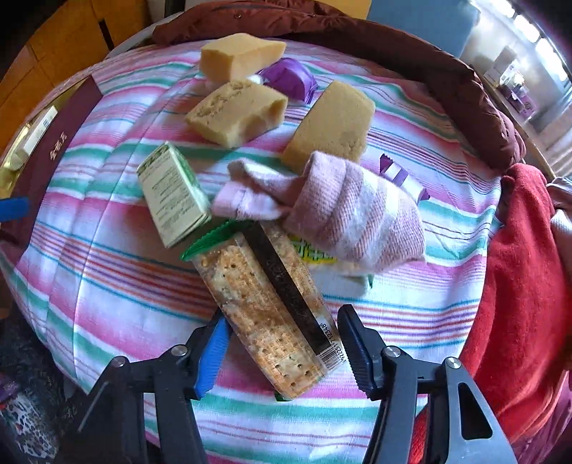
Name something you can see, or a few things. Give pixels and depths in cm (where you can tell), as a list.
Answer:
- pink sock [358, 218]: 9.0 cm
- green box [172, 193]: 11.1 cm
- gold tray [6, 180]
- striped cloth [107, 303]: 11.9 cm
- long cracker pack [272, 307]: 10.6 cm
- red cloth [518, 286]

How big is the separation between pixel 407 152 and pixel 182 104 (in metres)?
0.240

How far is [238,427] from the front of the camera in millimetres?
106

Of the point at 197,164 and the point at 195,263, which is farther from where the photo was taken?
the point at 197,164

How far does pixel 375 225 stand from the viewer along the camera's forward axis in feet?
0.299

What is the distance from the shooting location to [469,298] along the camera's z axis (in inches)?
5.02

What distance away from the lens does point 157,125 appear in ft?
0.540

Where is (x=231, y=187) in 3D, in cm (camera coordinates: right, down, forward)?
(-2.7, -3.2, 10.8)

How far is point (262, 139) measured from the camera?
0.170 m

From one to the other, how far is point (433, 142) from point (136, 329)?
34.7 centimetres

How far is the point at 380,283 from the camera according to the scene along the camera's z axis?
0.145 meters

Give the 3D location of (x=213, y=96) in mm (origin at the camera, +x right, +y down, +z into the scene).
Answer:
(-60, -132, 147)

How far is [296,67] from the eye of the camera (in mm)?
168

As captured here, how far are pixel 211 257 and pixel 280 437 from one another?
12.4cm

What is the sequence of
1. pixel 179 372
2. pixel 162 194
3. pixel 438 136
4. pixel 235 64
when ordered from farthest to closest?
pixel 438 136
pixel 235 64
pixel 162 194
pixel 179 372

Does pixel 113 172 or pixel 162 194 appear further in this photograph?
pixel 113 172

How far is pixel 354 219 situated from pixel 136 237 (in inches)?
5.76

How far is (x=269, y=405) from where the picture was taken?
0.113 meters
